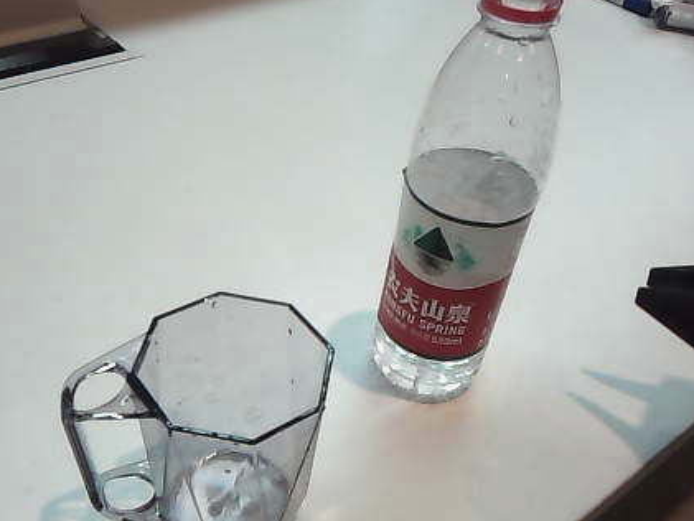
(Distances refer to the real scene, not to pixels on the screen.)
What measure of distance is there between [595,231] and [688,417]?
173 millimetres

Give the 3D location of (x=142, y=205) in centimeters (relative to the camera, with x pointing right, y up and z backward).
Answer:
(-14.5, 3.9, -52.7)

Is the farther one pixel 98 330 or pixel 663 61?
pixel 663 61

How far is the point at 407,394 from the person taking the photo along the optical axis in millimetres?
420

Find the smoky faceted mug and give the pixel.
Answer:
[220,429]

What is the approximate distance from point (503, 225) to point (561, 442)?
0.455 feet

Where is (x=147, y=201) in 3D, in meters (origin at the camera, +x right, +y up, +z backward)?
(-0.142, 0.042, -0.531)

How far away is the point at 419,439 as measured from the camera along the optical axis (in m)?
0.400

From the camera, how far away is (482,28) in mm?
320

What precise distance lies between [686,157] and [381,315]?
393 mm

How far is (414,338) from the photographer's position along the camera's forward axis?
39.5 cm

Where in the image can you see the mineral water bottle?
[460, 246]

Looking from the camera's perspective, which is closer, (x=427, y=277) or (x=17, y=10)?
(x=427, y=277)

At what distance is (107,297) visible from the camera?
0.452m

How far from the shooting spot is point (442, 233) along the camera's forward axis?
0.352m

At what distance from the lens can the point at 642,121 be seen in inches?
28.15

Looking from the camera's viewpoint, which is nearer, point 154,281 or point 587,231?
point 154,281

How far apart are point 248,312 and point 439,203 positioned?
0.102 meters

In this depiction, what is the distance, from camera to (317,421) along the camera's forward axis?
0.932 ft
